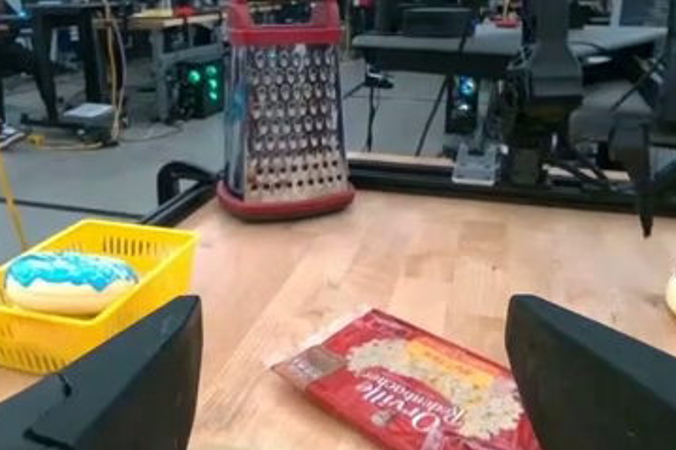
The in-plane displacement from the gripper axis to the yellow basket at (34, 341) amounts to 17.7cm to the left and 15.5cm down.
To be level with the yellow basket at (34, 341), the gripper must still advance 23.7cm.
